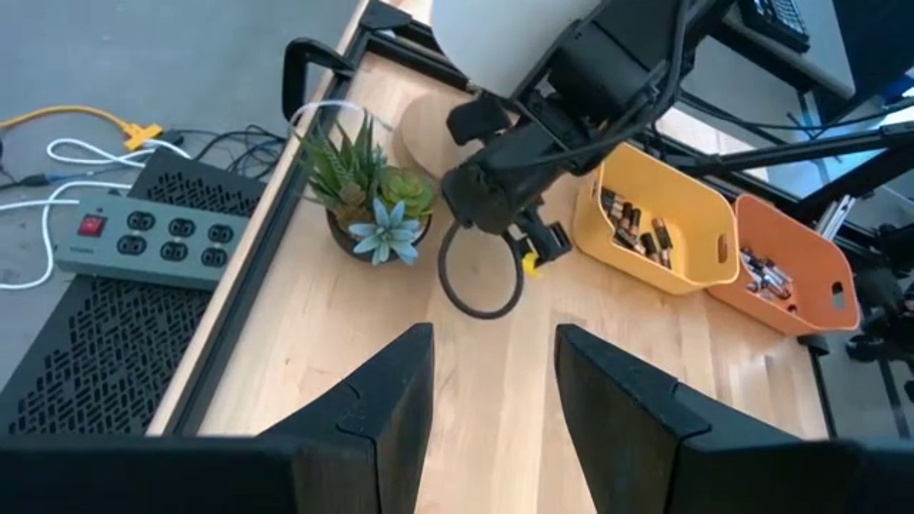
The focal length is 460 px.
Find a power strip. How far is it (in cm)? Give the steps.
Position in the image: (150, 230)
Endpoints: (143, 282), (154, 201)
Apparent size = sqrt((154 - 143)^2 + (282 - 201)^2) = 82 px
Physical size: about 11.8 cm
Depth = focal length * physical size / apparent size = 460 * 11.8 / 82 = 66.2 cm
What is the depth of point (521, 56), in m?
0.381
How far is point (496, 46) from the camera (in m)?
0.378
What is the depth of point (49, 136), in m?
1.240
